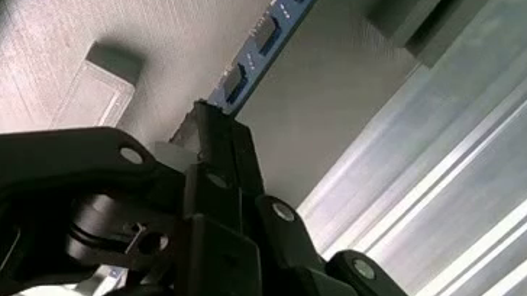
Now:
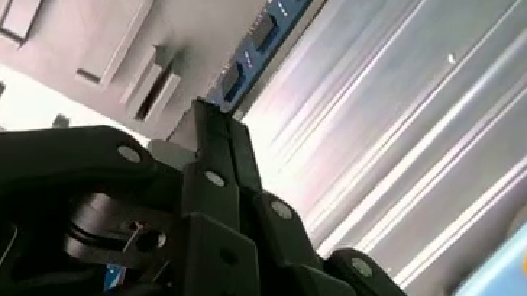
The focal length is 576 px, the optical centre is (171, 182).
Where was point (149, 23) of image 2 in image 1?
[128, 119]
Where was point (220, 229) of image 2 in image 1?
on the gripper
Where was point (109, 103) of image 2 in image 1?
hidden
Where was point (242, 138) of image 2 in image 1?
on the gripper
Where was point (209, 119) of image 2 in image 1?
on the gripper
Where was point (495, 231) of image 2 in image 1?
out of view
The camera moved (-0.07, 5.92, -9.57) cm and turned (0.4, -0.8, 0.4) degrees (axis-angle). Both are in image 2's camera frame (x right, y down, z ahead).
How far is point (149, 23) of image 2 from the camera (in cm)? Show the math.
Match in image 1: (128, 119)
Lens distortion: small
Without the rotation = (128, 119) rotated by (-0.4, 0.8, -0.4) degrees = (136, 123)
Parallax in y = 123 - 23 = 100 px
Pixels from centre = 123 - 182 = -59 px
Depth = (focal length * move down - pixels from centre * move ahead) / parallax = (576 * 5.92 - (-59) * (-9.57)) / 100 = (3409.92 - 564.63) / 100 = 2845.29 / 100 = 28.5 cm
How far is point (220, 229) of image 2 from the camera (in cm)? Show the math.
Match in image 1: it moves with the camera, so can't triangulate
Depth: about 10.3 cm
